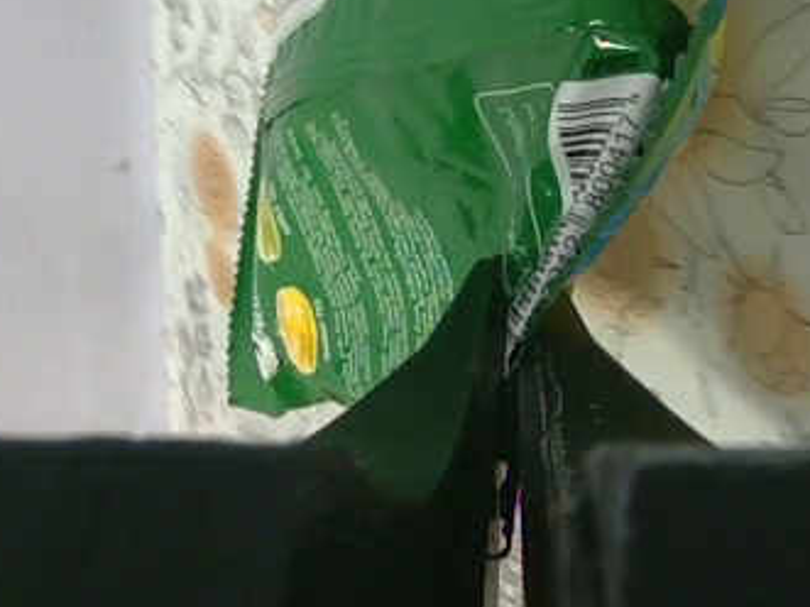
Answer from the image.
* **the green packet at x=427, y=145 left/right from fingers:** 1.4 centimeters left.
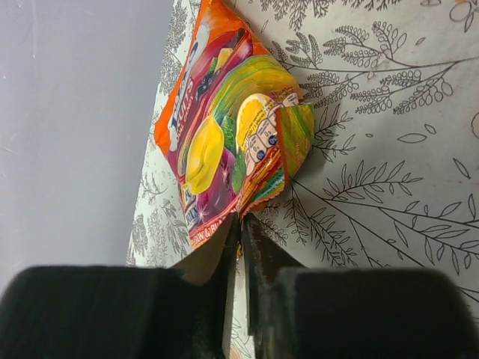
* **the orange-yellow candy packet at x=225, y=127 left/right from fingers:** 0.8 centimeters left.
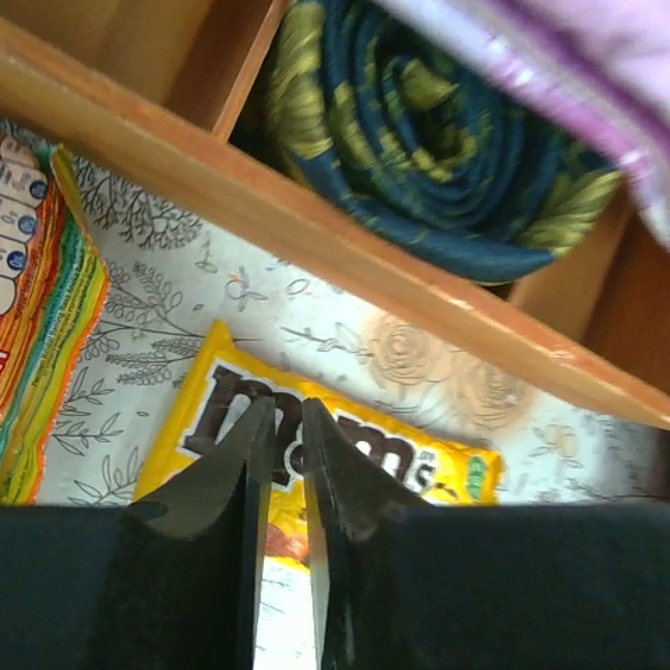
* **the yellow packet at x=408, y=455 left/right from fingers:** 3.7 centimeters right.
